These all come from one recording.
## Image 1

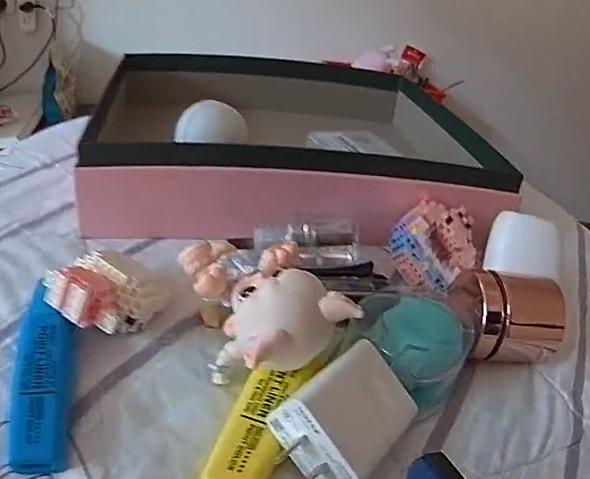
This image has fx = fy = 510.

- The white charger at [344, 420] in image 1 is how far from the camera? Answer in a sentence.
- The z-distance from the camera to the white charger at [344, 420] in image 1 is 6.5 in.
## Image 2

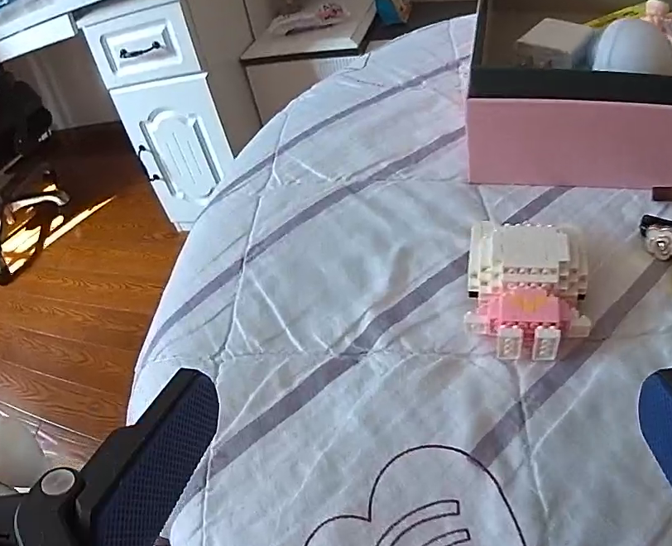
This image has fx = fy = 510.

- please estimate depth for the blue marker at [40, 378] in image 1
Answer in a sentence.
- The blue marker at [40, 378] in image 1 is at a depth of 6.8 in.
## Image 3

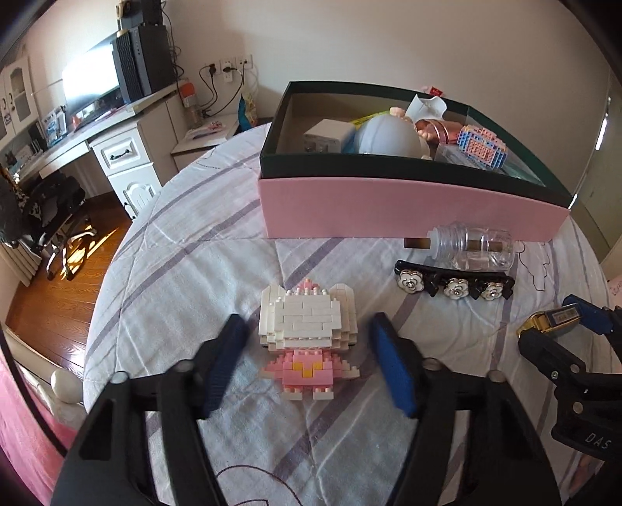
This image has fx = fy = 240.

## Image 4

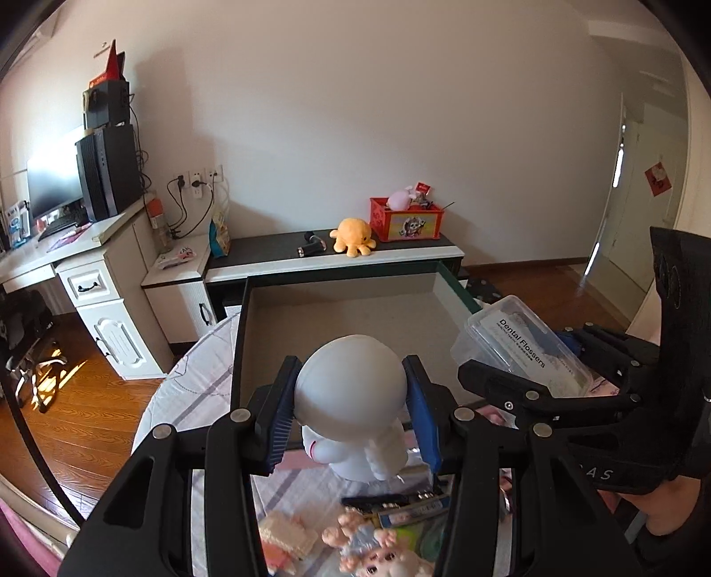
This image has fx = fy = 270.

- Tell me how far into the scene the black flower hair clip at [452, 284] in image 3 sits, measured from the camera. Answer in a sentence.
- Looking through the camera, the black flower hair clip at [452, 284] in image 3 is about 4.6 in away.
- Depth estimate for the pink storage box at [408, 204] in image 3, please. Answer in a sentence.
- Relative to the camera, the pink storage box at [408, 204] in image 3 sits at a depth of 5.1 in.
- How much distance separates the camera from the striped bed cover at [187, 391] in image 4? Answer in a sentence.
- The depth of the striped bed cover at [187, 391] in image 4 is 10.0 in.
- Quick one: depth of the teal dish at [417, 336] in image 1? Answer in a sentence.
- Seen from the camera, the teal dish at [417, 336] in image 1 lies at a depth of 8.5 in.
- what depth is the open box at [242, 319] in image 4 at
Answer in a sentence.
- Relative to the camera, the open box at [242, 319] in image 4 sits at a depth of 11.3 in.
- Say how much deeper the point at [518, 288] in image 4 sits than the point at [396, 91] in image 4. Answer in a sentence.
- The distance from the camera to the point at [518, 288] in image 4 exceeds that to the point at [396, 91] in image 4 by 28.5 in.
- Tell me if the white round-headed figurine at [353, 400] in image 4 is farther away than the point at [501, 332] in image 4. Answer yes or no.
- No
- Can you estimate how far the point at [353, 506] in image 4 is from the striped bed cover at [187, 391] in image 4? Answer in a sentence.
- The vector from the striped bed cover at [187, 391] in image 4 to the point at [353, 506] in image 4 has a length of 8.4 in.
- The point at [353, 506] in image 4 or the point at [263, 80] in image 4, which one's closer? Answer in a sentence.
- Between the point at [353, 506] in image 4 and the point at [263, 80] in image 4, the nearer to the camera turns out to be the point at [353, 506] in image 4.
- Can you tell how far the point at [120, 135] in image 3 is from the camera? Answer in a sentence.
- Looking through the camera, the point at [120, 135] in image 3 is about 25.0 in away.
